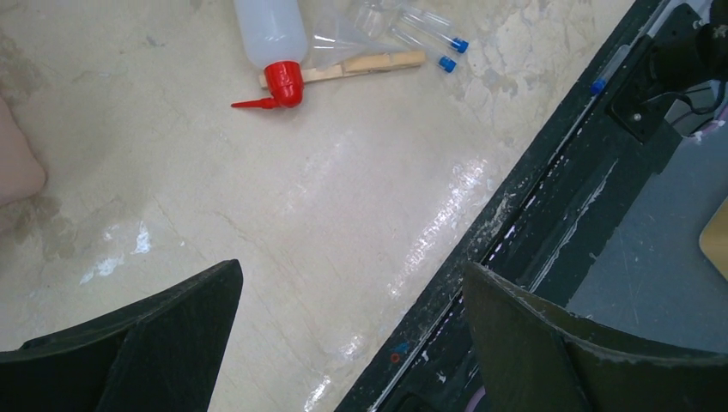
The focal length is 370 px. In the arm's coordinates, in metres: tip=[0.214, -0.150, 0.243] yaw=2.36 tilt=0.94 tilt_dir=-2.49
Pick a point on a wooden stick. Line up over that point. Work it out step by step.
Wooden stick: pixel (357, 66)
Where the gripper would land: (317, 252)
Offset right in the picture ≈ 0.036 m
Offset up in the picture ≈ 0.191 m
Picture right, in the arm's axes = (cos(yaw), sin(yaw)) = (cos(2.36), sin(2.36)) = (-0.710, 0.704)
Picture up, in the arm's axes = (-sin(yaw), cos(yaw)) = (-0.704, -0.710)
Move = offset right * picture right + offset up * picture up = 0.036 * (-0.710, 0.704) + 0.191 * (-0.704, -0.710) = (-0.160, -0.110) m
Target = tip + move = (0.214, -0.150) + (-0.160, -0.110) = (0.054, -0.260) m
Length of the move = sqrt((-0.160)^2 + (-0.110)^2) = 0.194 m
Lined up to begin with (within 0.02 m)? 0.194 >= 0.02, so no
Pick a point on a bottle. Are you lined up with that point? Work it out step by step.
Bottle: pixel (269, 17)
Where the gripper would land: (317, 252)
Offset right in the picture ≈ -0.051 m
Offset up in the picture ≈ 0.209 m
Picture right, in the arm's axes = (cos(yaw), sin(yaw)) = (cos(2.36), sin(2.36)) = (-0.710, 0.704)
Picture up, in the arm's axes = (-sin(yaw), cos(yaw)) = (-0.704, -0.710)
Move = offset right * picture right + offset up * picture up = -0.051 * (-0.710, 0.704) + 0.209 * (-0.704, -0.710) = (-0.111, -0.184) m
Target = tip + move = (0.214, -0.150) + (-0.111, -0.184) = (0.103, -0.334) m
Length of the move = sqrt((-0.111)^2 + (-0.184)^2) = 0.215 m
Lined up (within 0.02 m)? 0.215 >= 0.02, so no
